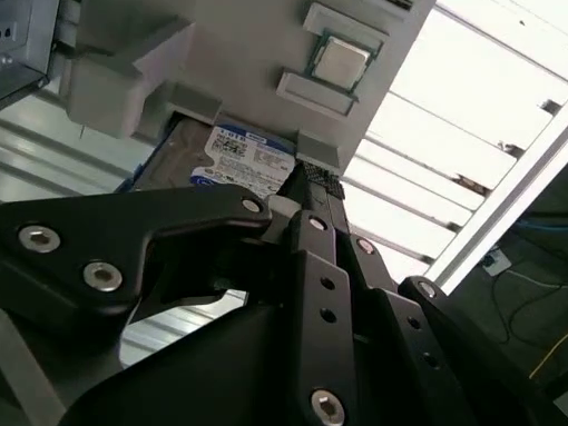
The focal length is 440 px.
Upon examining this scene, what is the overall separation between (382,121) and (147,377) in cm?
30.6

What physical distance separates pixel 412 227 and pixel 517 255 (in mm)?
1164

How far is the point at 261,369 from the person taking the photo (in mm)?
74

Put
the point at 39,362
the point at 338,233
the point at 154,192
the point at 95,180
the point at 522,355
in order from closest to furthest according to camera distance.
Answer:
1. the point at 39,362
2. the point at 154,192
3. the point at 338,233
4. the point at 95,180
5. the point at 522,355

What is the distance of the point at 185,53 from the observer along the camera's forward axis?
0.307m

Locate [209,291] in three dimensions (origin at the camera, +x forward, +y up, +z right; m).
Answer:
(0.107, -0.019, -0.018)

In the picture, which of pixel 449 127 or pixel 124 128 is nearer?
pixel 124 128

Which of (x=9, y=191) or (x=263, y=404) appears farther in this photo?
(x=9, y=191)

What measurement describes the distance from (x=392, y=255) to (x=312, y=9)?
22.4cm

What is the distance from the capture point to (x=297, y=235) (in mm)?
112

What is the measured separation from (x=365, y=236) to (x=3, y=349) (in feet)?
1.134

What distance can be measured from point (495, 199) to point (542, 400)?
1.015 ft

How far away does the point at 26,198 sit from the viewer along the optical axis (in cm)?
38.8

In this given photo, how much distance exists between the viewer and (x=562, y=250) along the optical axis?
1341 mm

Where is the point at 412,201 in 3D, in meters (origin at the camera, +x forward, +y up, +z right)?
(0.375, 0.009, 0.109)

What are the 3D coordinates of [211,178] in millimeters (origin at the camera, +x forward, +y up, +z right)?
(244, 19, -40)

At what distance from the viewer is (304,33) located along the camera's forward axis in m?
0.300

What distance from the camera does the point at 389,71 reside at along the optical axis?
31.1 centimetres

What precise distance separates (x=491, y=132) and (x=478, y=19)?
0.086 m

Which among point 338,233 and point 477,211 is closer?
point 338,233

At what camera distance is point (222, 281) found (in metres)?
0.108

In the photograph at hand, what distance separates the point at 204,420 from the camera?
0.061 metres

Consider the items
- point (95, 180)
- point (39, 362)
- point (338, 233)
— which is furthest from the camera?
point (95, 180)
